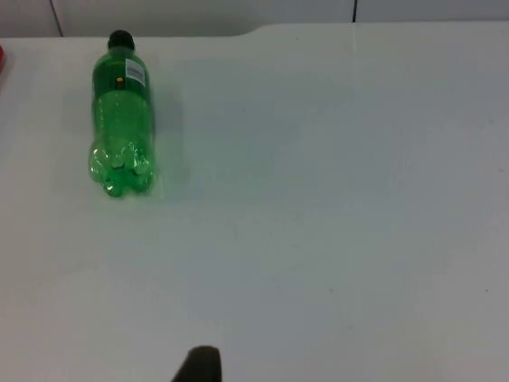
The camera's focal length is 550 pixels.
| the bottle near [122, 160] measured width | 2.3 inches |
